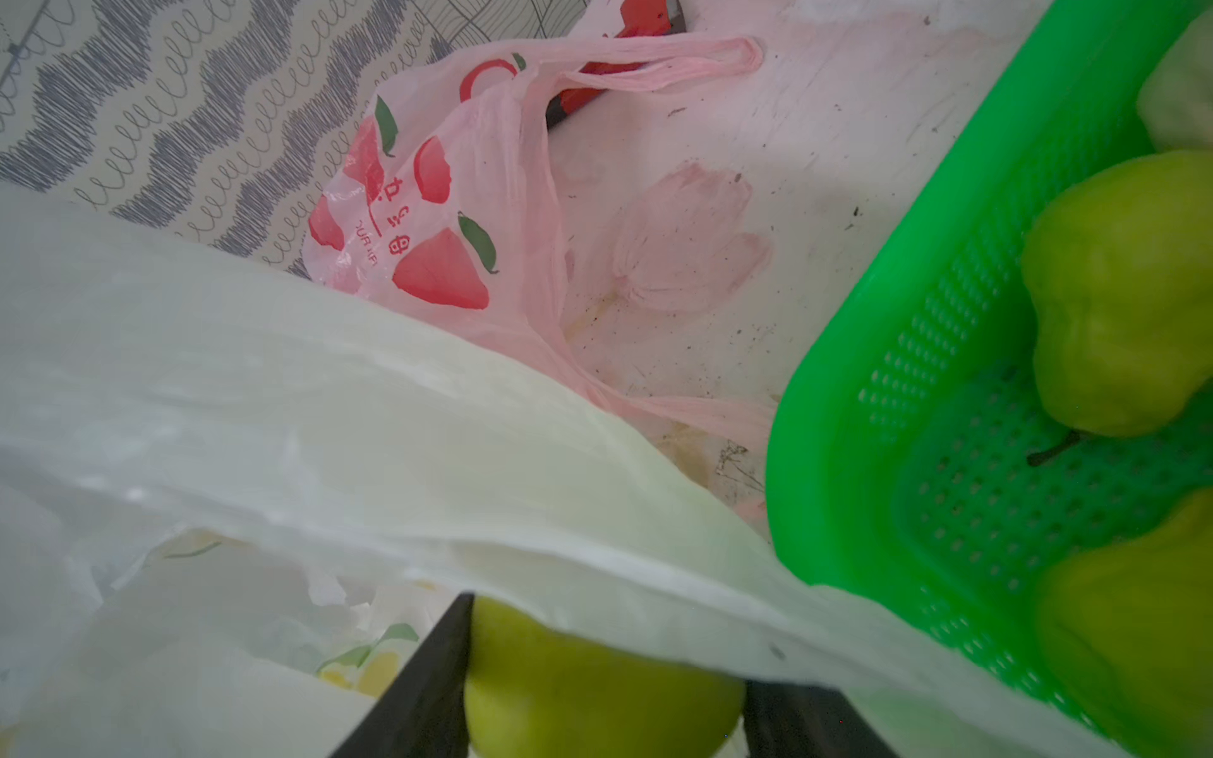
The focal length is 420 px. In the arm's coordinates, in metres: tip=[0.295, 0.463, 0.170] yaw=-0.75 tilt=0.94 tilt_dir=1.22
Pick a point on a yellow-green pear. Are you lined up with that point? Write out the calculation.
Yellow-green pear: at (589, 676)
Going straight down, the gripper lands at: (603, 612)
Gap right in the picture ~ 0.007 m, after correcting for the viewing angle (in raw pixels, the point is left of the landing spot)
Gap up in the picture ~ -0.007 m
Picture right, in the arm's axes = (cos(yaw), sin(yaw)) = (cos(-0.75), sin(-0.75)) = (0.732, -0.682)
Picture up, in the arm's axes = (-sin(yaw), cos(yaw)) = (0.682, 0.732)
Move = gap right * picture right + gap up * picture up = 0.007 * (0.732, -0.682) + (-0.007) * (0.682, 0.732) = (0.000, -0.010) m
Target = tip + move = (0.295, 0.463) + (0.000, -0.010) = (0.295, 0.453) m
Length of the move = sqrt(0.000**2 + (-0.010)**2) = 0.010 m
Lined up (within 0.02 m)? 0.010 < 0.02, so yes
